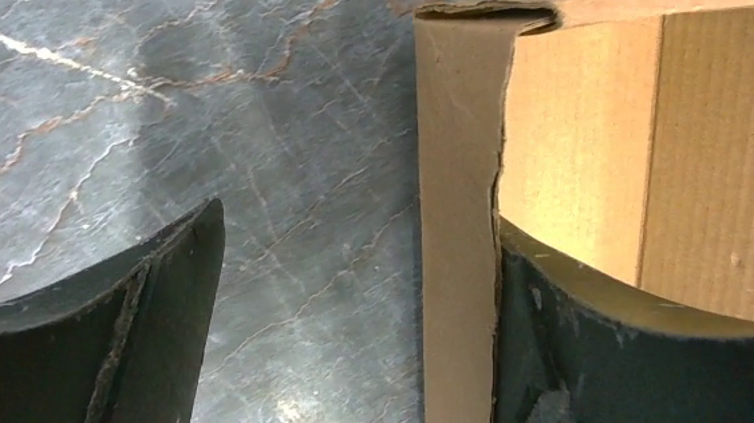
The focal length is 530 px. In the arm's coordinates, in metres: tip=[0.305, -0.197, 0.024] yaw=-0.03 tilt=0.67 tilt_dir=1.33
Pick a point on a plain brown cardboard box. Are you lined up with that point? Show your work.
Plain brown cardboard box: at (634, 111)
Where the gripper would land if lowered vertically: (330, 199)
Offset right in the picture ≈ 0.101 m
Offset up in the picture ≈ 0.024 m
Picture right, in the arm's axes = (cos(yaw), sin(yaw)) = (cos(-0.03), sin(-0.03)) = (1.000, -0.030)
Picture up, in the arm's axes = (-sin(yaw), cos(yaw)) = (0.030, 1.000)
Move = offset right × picture right + offset up × picture up = 0.101 × (1.000, -0.030) + 0.024 × (0.030, 1.000) = (0.102, 0.021) m
New position = tip + move = (0.305, -0.197) + (0.102, 0.021) = (0.407, -0.176) m
Distance to move = √(0.102² + 0.021²) = 0.104 m
Lined up (within 0.02 m)? 0.104 ≥ 0.02, so no
